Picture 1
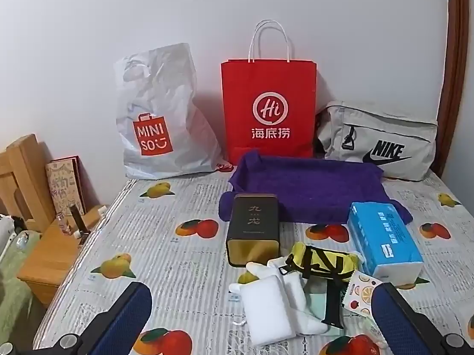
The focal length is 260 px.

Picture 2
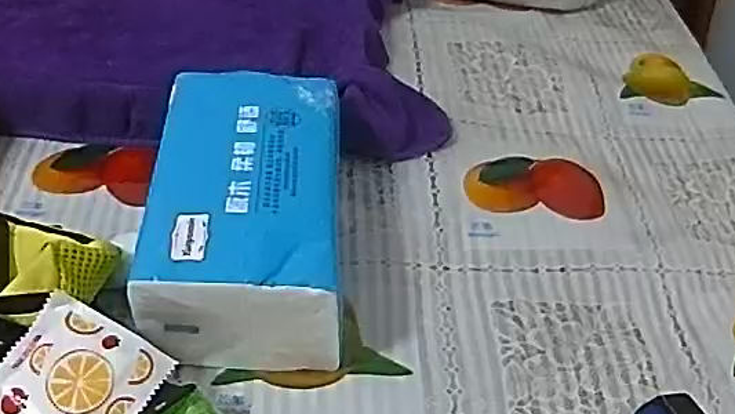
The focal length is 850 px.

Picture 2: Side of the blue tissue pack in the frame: left.
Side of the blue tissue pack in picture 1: right.
